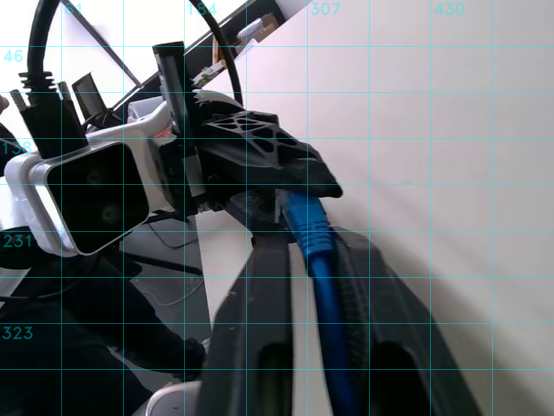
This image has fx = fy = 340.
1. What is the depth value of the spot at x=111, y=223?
Approximately 16.3 centimetres
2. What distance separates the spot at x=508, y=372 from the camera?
Approximately 13.3 centimetres
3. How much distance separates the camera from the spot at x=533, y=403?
Approximately 12.4 centimetres
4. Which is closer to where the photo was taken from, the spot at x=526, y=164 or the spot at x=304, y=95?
The spot at x=526, y=164
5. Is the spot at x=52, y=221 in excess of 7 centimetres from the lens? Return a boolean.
True
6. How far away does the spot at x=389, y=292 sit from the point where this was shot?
Approximately 6.7 centimetres
